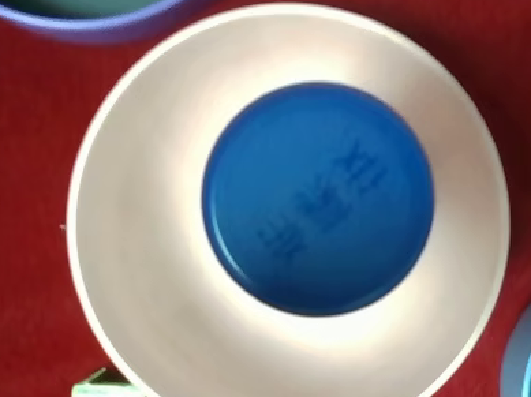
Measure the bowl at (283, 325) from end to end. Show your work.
Real span: about 15.7 cm
Opposite edges: (132, 68), (444, 381)
Apparent span = sqrt((444 - 132)^2 + (381 - 68)^2) = 442 px
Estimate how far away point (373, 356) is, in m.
0.343
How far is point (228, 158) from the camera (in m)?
0.180
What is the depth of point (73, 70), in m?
0.352
